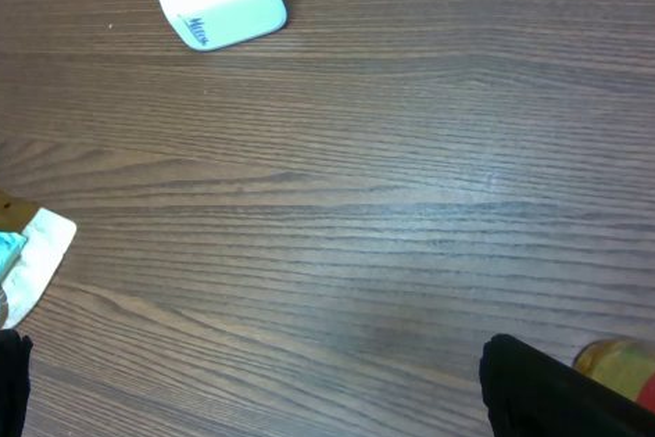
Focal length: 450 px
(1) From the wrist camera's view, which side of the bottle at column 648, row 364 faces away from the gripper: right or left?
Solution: right
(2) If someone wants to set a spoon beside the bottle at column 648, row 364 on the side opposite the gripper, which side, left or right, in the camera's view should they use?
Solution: right
